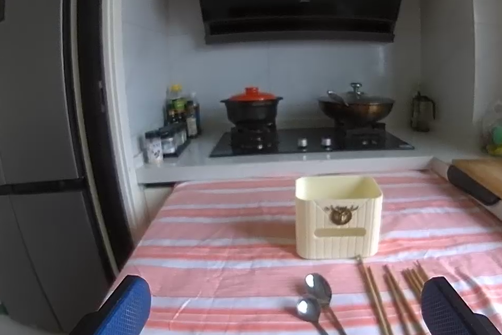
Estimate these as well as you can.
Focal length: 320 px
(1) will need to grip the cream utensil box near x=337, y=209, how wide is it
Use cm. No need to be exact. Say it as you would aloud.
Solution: Sixteen centimetres.
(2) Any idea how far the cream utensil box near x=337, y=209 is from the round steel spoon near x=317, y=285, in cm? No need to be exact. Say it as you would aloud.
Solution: Fourteen centimetres.
